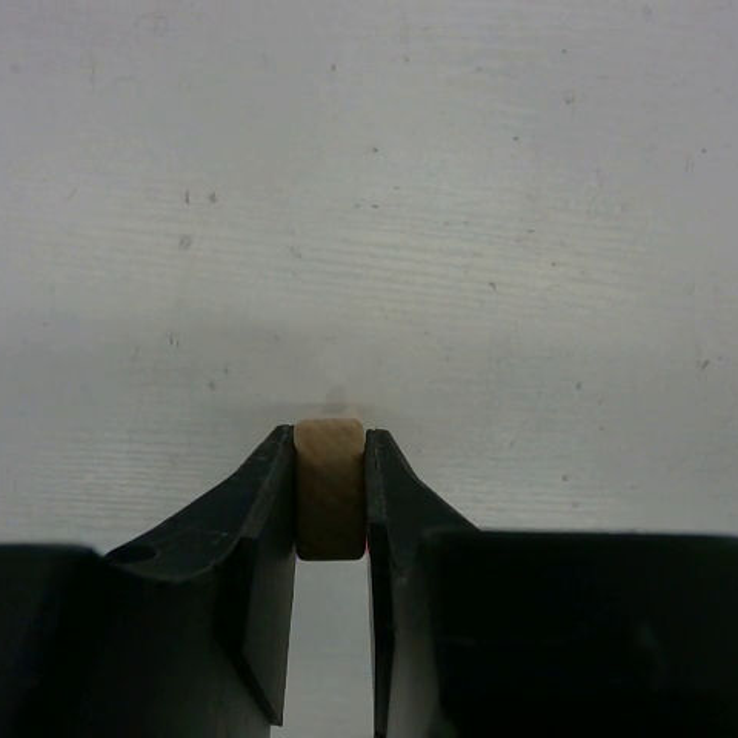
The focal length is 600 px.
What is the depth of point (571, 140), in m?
0.197
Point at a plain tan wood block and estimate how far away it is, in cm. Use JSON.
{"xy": [331, 489], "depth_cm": 13.1}
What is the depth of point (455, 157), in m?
0.194
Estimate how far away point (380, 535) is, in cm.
8.4
